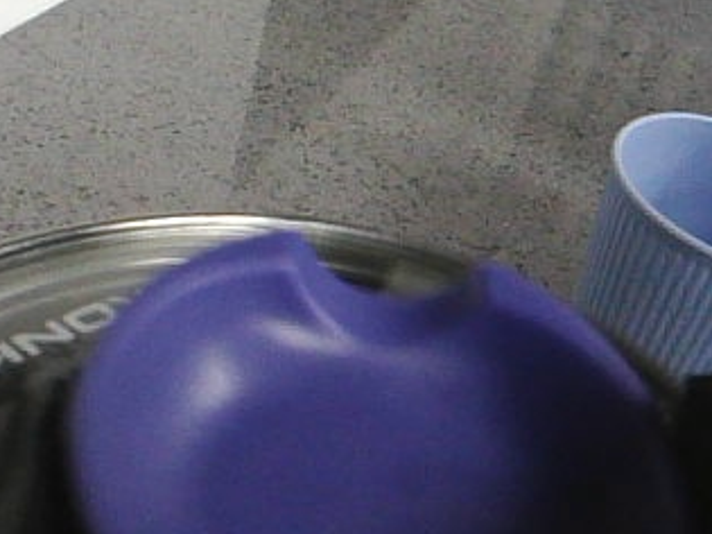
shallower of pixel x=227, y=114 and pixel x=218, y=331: Pixel x=218, y=331
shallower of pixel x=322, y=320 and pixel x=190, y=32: Pixel x=322, y=320
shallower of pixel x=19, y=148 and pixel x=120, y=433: Pixel x=120, y=433
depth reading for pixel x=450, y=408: 12 cm
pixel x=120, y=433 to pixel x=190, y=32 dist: 44 cm
